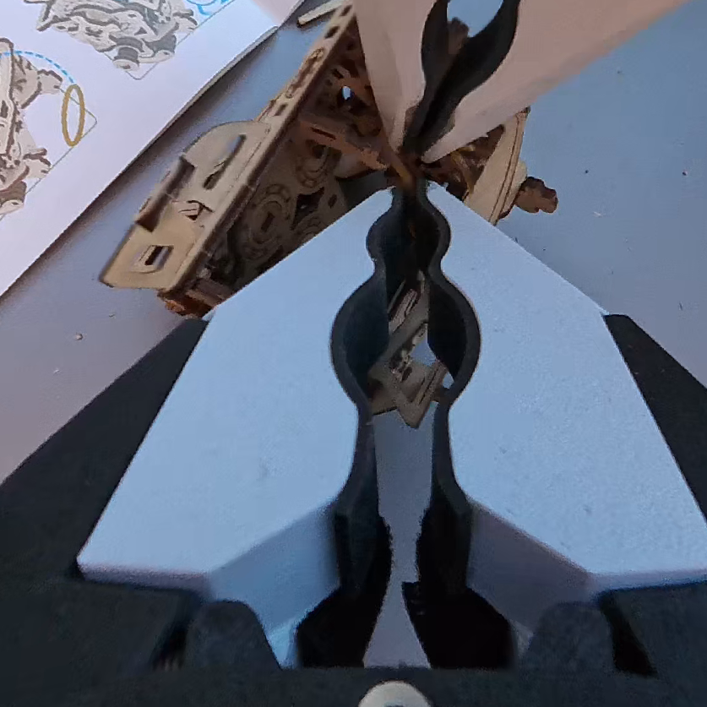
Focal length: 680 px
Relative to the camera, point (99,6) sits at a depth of 7.2 in.
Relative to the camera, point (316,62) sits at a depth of 5.6 in.
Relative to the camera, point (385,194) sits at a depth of 4.8 in.
